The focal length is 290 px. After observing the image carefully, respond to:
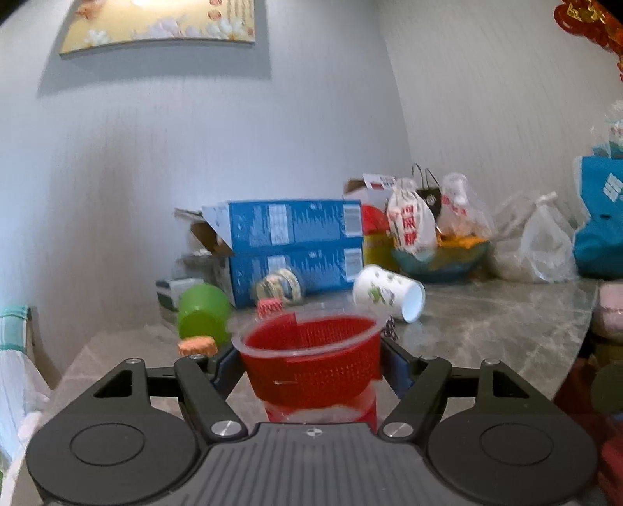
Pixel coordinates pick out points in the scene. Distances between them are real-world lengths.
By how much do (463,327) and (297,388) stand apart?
0.26m

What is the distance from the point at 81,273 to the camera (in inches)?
22.70

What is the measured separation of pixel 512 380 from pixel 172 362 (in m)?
0.31

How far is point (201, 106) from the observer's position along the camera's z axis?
27.65 inches

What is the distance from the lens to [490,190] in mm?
833

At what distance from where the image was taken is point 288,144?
845 mm

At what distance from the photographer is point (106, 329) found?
0.44m

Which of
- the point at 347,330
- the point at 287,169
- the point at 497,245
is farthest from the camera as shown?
the point at 287,169

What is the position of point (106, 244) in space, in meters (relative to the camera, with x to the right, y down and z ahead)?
(-0.526, -0.084, 0.609)

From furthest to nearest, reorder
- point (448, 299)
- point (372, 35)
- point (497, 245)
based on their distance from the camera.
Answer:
1. point (372, 35)
2. point (497, 245)
3. point (448, 299)

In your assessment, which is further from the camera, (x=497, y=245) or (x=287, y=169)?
(x=287, y=169)

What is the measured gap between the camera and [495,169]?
0.80m

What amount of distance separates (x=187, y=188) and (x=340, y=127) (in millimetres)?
575

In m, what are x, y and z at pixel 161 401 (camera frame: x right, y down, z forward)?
(-0.121, 0.101, 0.197)

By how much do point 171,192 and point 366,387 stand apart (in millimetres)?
744

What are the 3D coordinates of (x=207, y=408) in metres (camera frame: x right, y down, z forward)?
(-0.027, 0.035, 0.068)

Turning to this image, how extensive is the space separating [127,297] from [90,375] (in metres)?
0.47

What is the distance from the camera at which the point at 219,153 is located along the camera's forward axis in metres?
0.74

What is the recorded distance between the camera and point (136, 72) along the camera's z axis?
58.5cm

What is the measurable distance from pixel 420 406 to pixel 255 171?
32.69 inches

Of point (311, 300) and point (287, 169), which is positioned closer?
point (311, 300)

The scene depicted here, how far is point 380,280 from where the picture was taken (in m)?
0.37

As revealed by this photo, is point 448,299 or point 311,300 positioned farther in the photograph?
point 311,300
